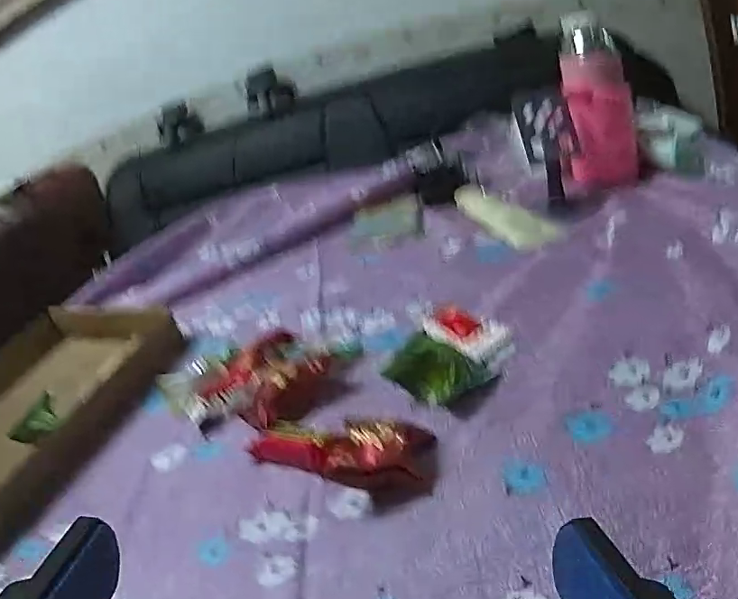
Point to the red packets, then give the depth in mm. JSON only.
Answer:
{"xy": [343, 449], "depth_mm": 282}

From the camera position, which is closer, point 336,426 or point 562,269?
point 336,426

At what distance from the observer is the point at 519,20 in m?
1.60

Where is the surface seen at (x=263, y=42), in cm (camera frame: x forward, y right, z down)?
(170.9, -33.8, -87.3)

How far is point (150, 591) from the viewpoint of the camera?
0.797 ft

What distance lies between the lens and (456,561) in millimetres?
220

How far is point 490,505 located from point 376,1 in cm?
174.6

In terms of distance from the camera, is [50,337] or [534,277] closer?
[534,277]

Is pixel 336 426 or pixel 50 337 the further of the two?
pixel 50 337

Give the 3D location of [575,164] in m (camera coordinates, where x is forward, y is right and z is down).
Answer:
(0.556, 0.220, -0.148)

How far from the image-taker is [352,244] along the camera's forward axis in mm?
604

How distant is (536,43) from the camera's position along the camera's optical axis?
1.50 m

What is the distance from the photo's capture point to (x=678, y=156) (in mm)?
512

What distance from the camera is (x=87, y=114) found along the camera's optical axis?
1.84m

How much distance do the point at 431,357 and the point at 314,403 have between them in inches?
3.42

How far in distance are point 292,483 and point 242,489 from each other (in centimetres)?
3.2

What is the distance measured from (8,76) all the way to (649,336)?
7.735 ft

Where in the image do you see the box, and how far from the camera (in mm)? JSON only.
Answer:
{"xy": [45, 440], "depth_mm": 342}

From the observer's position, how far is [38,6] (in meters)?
1.63
